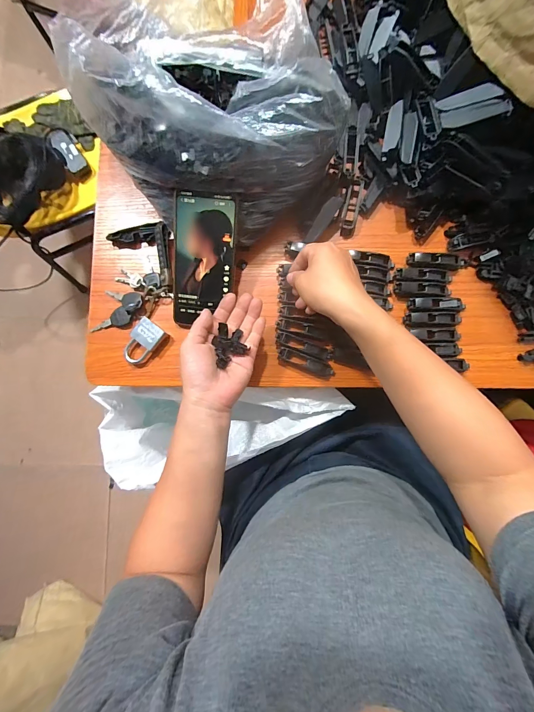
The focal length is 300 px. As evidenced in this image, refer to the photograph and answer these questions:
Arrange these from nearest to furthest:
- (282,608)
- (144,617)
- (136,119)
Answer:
(282,608) → (144,617) → (136,119)

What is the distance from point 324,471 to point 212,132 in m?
0.420

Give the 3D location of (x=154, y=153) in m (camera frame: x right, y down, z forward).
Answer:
(-0.125, -0.226, 0.337)

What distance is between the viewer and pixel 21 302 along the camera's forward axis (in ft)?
3.402

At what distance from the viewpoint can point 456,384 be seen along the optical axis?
0.269 meters

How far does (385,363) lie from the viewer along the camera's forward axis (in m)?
0.294

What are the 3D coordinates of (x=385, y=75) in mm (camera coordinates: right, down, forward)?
(147, -350, 377)

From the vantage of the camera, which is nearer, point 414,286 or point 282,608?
point 282,608

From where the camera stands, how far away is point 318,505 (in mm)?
301

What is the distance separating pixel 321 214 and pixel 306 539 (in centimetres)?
36.6

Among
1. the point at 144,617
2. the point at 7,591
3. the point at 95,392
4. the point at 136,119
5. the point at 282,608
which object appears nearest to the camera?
the point at 282,608

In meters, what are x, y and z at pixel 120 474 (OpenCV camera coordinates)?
(-0.221, 0.179, 0.456)

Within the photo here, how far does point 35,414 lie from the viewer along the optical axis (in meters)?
1.056

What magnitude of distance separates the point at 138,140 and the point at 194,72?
0.473 ft

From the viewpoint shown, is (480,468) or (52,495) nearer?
(480,468)

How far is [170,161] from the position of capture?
338 mm

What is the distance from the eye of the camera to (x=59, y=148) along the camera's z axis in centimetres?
75.5

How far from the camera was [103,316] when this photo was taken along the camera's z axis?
0.420m

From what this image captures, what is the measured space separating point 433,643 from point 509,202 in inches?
17.51

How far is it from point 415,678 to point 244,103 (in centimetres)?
48.3

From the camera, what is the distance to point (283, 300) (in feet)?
1.326

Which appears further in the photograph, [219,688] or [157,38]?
[157,38]

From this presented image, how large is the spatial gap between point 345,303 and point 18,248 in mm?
1315
